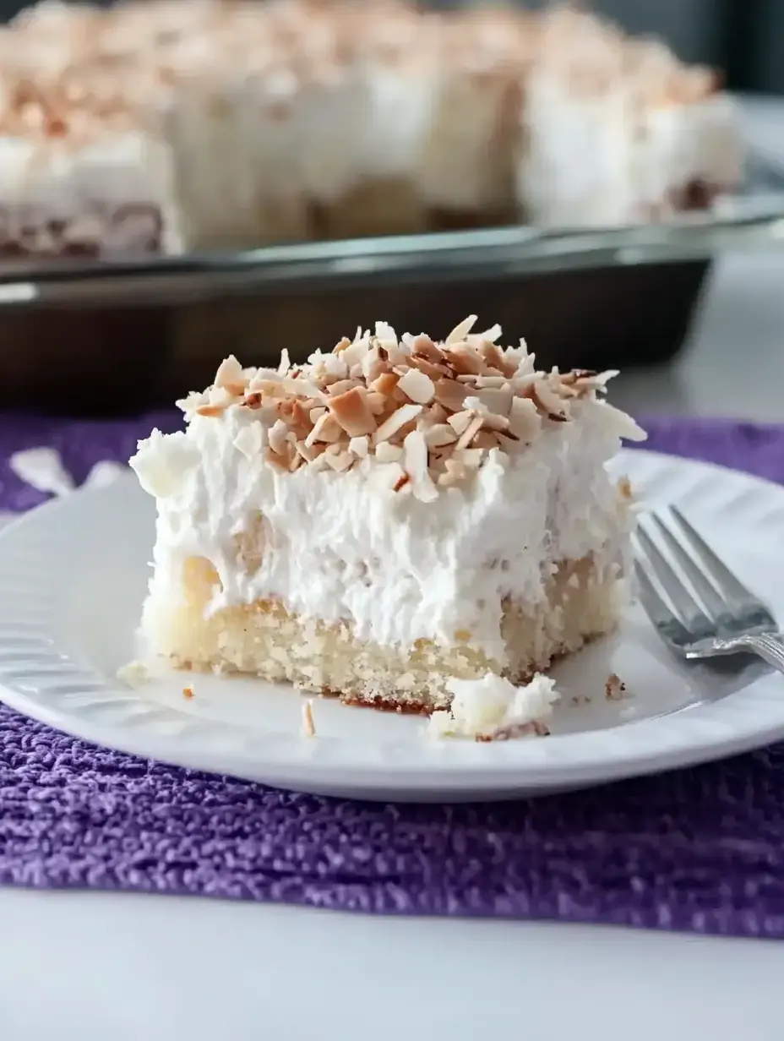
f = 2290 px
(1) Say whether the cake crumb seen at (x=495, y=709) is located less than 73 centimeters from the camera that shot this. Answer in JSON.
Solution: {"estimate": true}
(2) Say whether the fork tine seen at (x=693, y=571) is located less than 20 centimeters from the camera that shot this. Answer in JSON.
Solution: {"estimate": false}
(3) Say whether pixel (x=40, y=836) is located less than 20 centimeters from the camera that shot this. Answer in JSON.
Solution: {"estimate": false}
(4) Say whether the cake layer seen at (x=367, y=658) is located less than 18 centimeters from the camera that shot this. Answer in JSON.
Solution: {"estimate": false}
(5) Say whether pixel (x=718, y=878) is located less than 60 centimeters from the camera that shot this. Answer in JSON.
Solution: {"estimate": true}
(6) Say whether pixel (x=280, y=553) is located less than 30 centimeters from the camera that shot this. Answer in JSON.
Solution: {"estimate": false}
